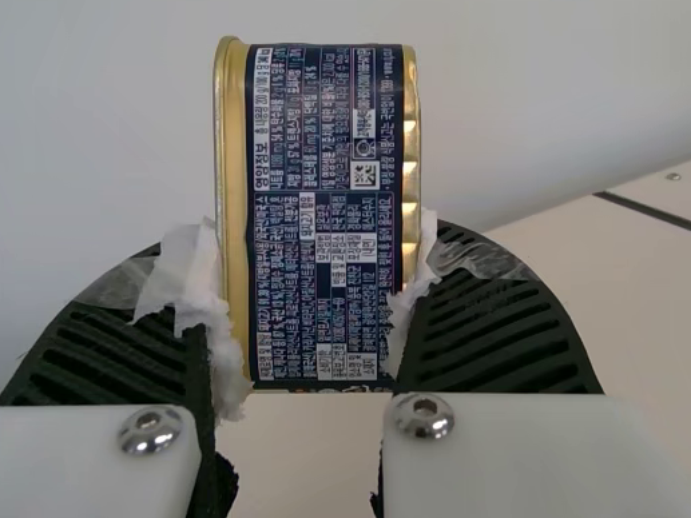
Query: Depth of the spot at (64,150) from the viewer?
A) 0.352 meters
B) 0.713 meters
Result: A) 0.352 meters
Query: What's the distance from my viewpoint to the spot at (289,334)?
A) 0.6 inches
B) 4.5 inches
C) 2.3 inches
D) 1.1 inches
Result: B) 4.5 inches
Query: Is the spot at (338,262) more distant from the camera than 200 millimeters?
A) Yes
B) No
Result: B) No
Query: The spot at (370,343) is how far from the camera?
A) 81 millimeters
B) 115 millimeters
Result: B) 115 millimeters
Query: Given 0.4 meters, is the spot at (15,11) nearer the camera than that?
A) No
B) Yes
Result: B) Yes
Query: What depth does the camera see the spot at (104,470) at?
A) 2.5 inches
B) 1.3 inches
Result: A) 2.5 inches
